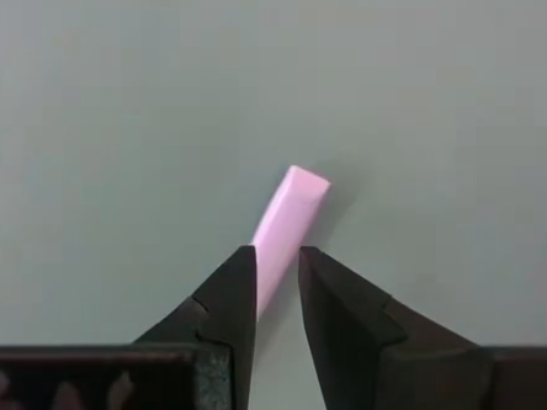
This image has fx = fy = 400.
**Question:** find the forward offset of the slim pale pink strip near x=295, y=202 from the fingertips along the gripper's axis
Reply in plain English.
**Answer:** In the pointing direction, the distance still to close between the jaws and the slim pale pink strip near x=295, y=202 is 1.3 inches.

